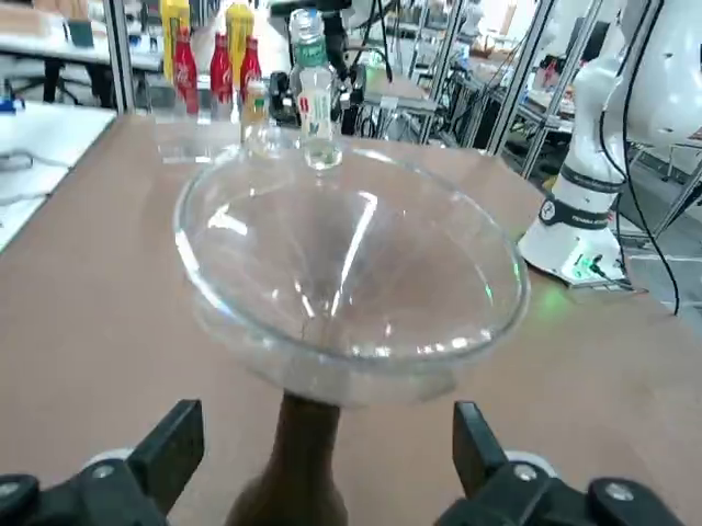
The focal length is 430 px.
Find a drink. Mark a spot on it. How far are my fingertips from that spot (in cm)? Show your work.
Where the fingertips would meet: pixel (330, 407), depth ≈ 15.6 cm
Drink: pixel (183, 60), depth ≈ 100.4 cm
Forward = object depth - fingertip depth = 100.4 - 15.6 = 84.8 cm
Right of the fingertips ≈ -39.4 cm
Down from the fingertips ≈ -54.7 cm
Straight-line distance = √(forward² + right² + down²) = √(84.8² + (-39.4)² + (-54.7)²) = 108.3 cm
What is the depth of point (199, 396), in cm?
50.3
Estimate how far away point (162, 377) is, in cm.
51.5
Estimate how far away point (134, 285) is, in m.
0.636
